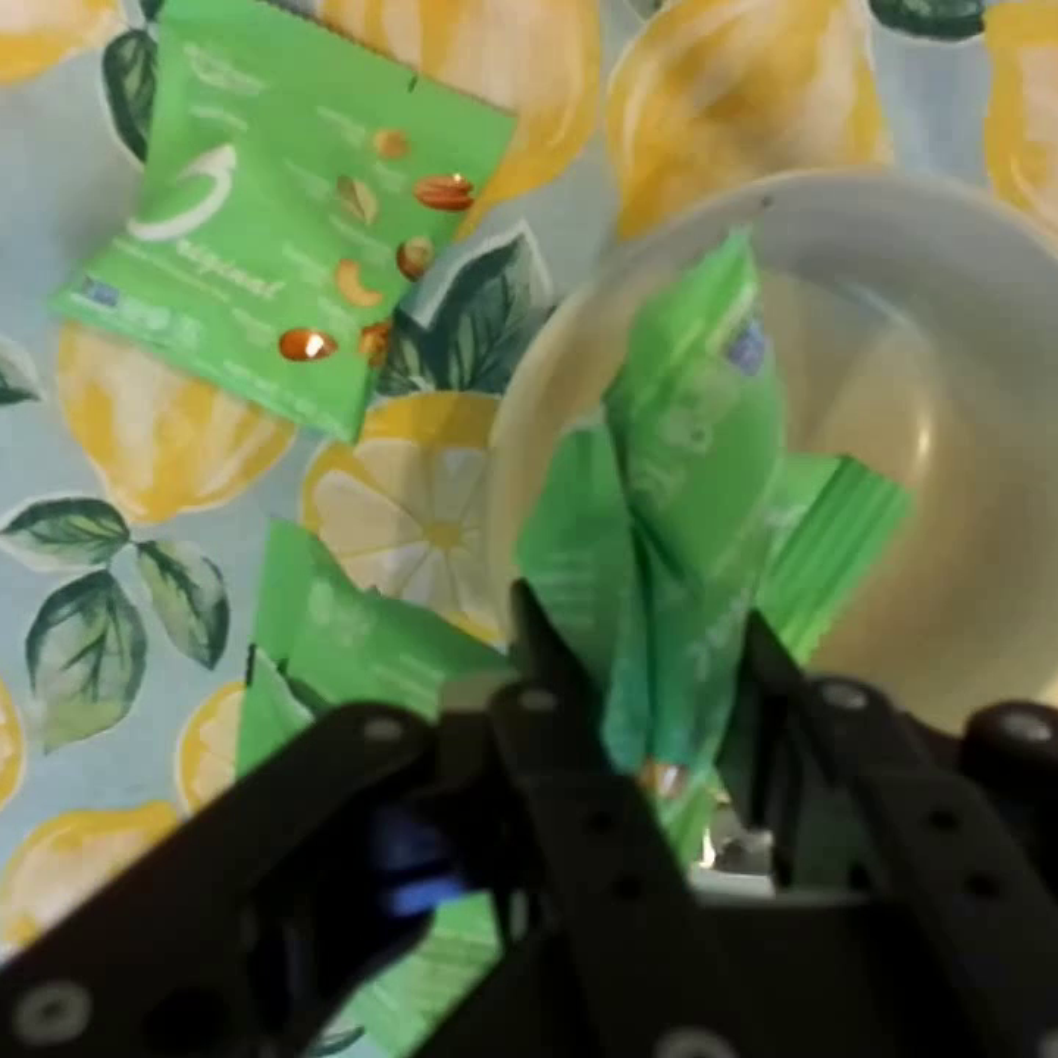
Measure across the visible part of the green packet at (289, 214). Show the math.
Real span ≈ 7.3 cm
Opposite edges: (149, 150), (420, 275)
Span in the image = √((420 − 149)² + (275 − 150)²) = 298 px
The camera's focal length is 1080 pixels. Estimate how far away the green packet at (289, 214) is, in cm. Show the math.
Depth = focal length × real span ÷ span in the image = 1080 × 7.3 ÷ 298 = 26.5 cm
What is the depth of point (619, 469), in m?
0.147
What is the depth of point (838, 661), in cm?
29.1
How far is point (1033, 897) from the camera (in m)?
0.088
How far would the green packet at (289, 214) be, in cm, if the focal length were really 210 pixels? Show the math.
Depth = focal length × real span ÷ span in the image = 210 × 7.3 ÷ 298 = 5.1 cm
